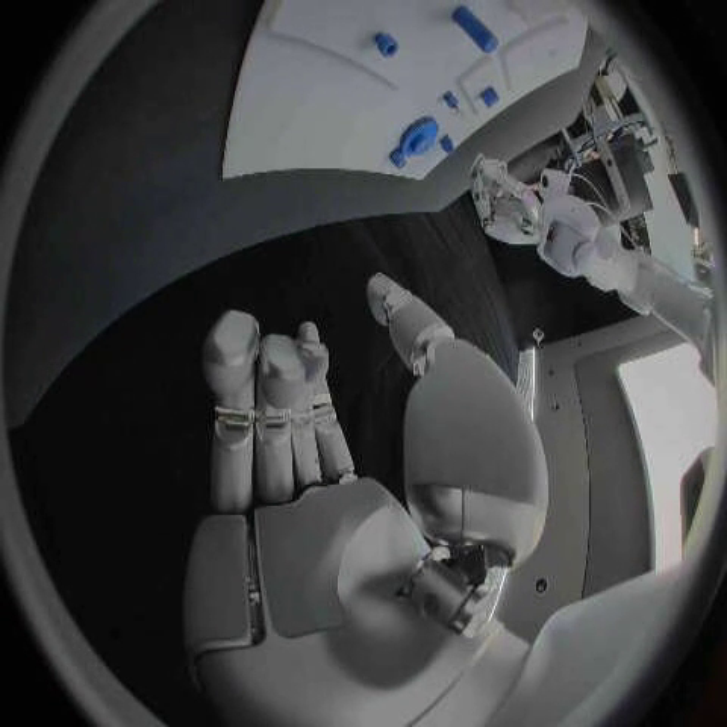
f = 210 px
The distance between the lens and the surface at (212, 241) is 8 in.
From the surface at (356, 161) to the surface at (412, 144) it is 3 in.
Straight-line distance, the surface at (214, 232) to the surface at (318, 203): 6 in.
Of the surface at (214, 218) and the surface at (356, 161), the one nearer the lens is the surface at (214, 218).
